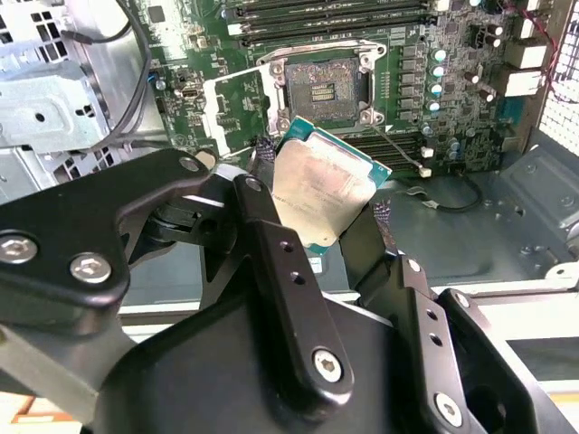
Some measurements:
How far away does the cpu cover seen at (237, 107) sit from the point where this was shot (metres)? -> 0.31 metres.
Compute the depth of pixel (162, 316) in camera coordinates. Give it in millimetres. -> 240 millimetres.
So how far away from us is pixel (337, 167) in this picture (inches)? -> 5 inches.
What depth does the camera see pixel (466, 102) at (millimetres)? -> 301 millimetres.
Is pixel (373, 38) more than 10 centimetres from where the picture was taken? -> Yes.
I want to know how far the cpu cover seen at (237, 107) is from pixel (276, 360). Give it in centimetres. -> 28 centimetres.
